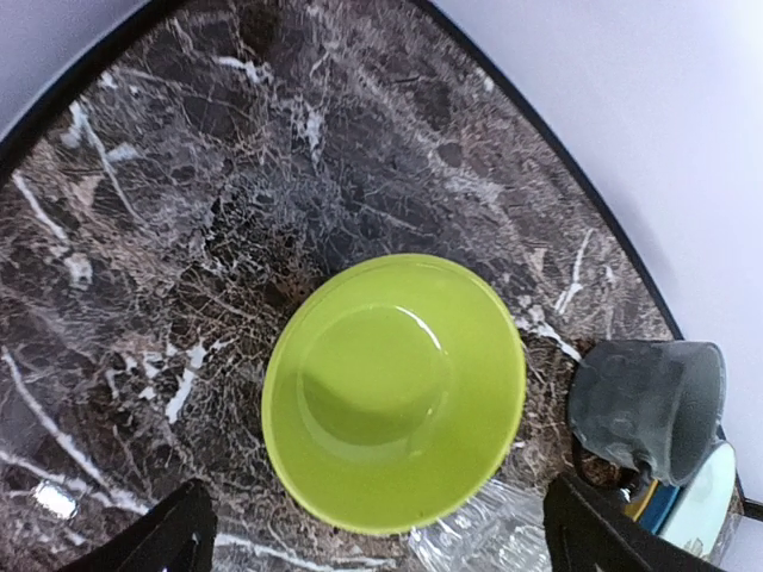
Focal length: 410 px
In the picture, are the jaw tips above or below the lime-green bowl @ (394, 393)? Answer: The jaw tips appear below the lime-green bowl @ (394, 393) in the picture.
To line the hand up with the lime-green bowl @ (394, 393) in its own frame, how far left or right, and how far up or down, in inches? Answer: Shift 0.3 inches right and 1.4 inches down.
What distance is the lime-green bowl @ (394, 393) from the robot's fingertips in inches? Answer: Estimated at 3.9 inches.
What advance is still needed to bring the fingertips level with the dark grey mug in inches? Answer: 3.2 inches forward.
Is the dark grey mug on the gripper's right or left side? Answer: Right.
